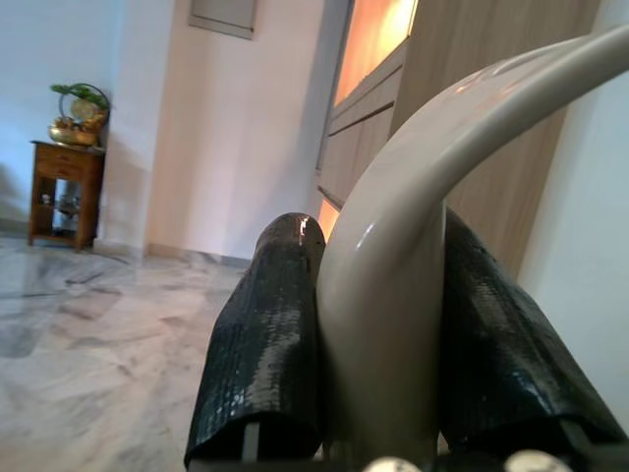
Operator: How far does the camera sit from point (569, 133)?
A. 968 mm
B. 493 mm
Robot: A
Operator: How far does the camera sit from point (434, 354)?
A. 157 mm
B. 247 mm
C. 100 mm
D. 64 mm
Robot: D
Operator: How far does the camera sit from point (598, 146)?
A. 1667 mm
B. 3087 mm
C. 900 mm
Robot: C
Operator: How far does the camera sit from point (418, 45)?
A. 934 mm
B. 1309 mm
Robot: A
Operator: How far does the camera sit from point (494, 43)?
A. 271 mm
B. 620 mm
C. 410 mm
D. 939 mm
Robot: D
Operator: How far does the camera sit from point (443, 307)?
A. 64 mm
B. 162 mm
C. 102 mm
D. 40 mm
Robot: A
